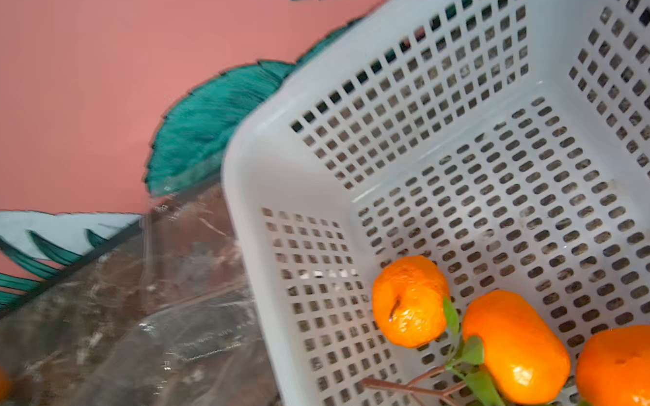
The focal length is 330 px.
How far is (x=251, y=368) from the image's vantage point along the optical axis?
304mm

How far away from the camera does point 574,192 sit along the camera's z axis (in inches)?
7.94

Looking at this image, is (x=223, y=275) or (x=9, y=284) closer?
(x=223, y=275)

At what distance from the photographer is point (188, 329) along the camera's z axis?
0.351 m

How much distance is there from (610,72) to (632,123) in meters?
0.032

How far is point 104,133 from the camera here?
32.8 cm

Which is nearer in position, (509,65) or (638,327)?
(638,327)

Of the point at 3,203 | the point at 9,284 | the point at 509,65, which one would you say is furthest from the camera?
the point at 9,284

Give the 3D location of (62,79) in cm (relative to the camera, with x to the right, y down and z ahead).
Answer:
(-18.6, -8.1, 28.0)

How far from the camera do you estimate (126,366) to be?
38.0 cm

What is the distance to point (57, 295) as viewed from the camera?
0.468 metres

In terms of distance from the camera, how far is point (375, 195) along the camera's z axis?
0.894ft

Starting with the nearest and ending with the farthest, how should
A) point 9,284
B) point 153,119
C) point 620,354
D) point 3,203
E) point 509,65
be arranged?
point 620,354
point 509,65
point 153,119
point 3,203
point 9,284

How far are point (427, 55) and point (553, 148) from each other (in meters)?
0.111

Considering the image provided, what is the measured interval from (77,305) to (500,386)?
48.9 centimetres

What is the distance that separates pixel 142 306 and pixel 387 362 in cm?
30.1

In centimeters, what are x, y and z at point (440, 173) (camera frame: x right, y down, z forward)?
(9.3, -2.1, 25.2)

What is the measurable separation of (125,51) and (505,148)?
0.288m

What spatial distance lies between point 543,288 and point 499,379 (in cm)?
8.2

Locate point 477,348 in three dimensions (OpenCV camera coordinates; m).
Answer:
(0.083, 0.074, 0.160)

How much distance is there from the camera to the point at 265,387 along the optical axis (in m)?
0.291

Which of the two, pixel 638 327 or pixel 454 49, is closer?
pixel 638 327

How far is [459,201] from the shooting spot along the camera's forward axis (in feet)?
0.782
